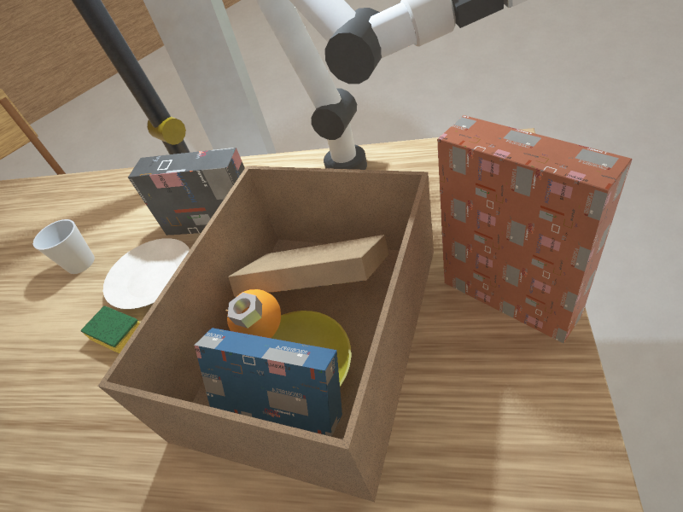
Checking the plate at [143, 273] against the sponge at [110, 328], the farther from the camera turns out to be the plate.
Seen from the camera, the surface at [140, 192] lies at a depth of 86.7 cm.
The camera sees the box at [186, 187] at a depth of 84.4 cm.
